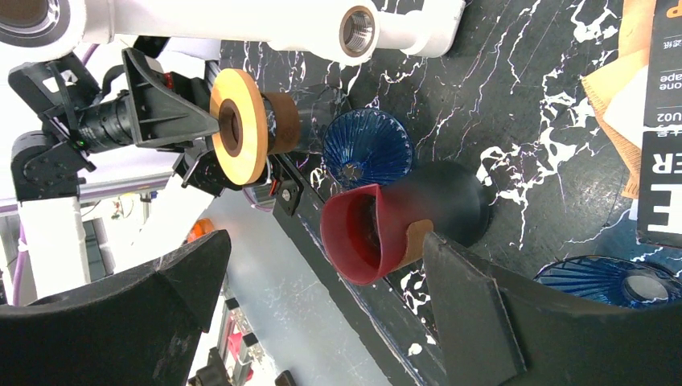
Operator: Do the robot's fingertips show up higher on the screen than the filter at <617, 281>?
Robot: Yep
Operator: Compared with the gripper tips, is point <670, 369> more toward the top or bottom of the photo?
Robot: Bottom
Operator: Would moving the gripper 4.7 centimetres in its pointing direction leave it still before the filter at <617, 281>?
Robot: Nope
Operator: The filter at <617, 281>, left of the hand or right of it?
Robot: Right
